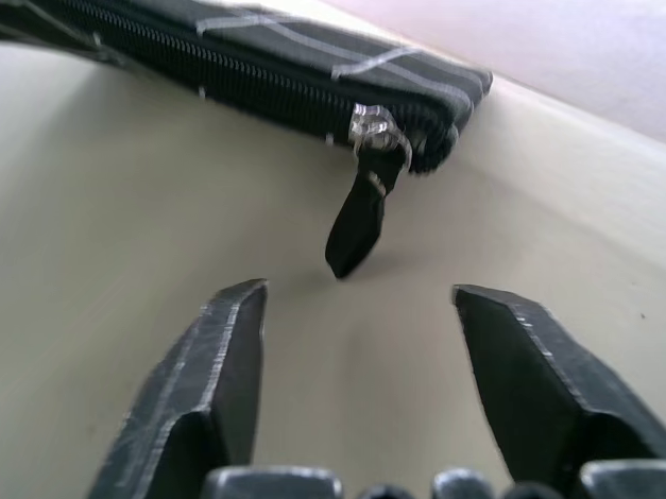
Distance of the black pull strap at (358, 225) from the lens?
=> 12.1 cm from the camera.
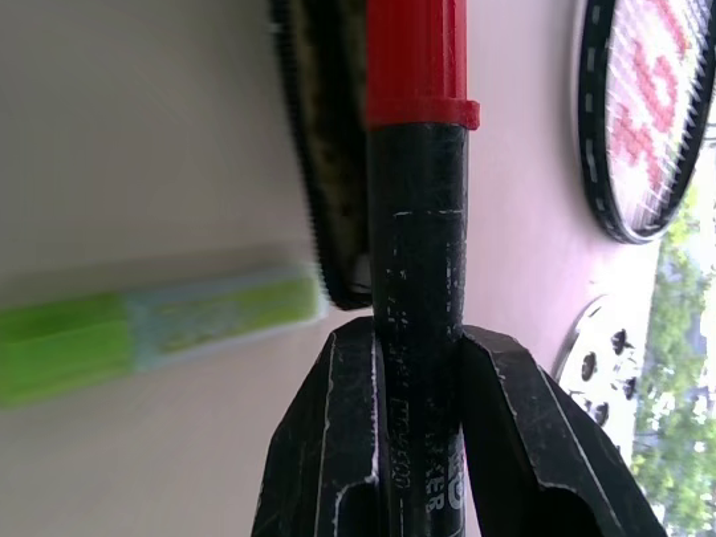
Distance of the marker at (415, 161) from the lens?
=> 8.7 cm from the camera.
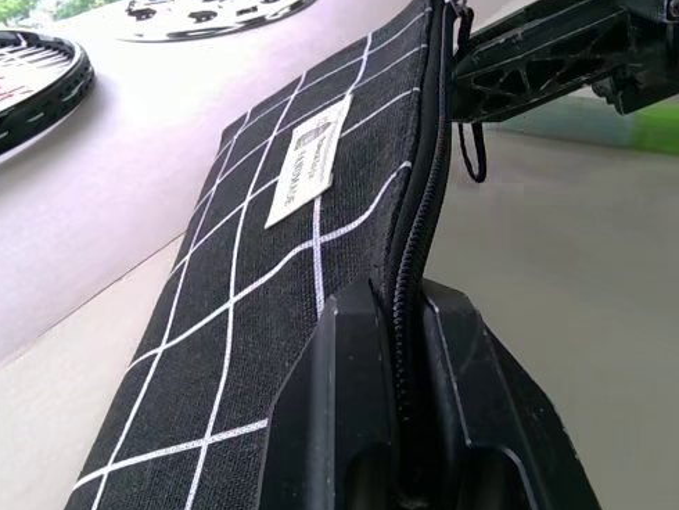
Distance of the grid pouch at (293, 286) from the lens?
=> 13.4 cm from the camera.
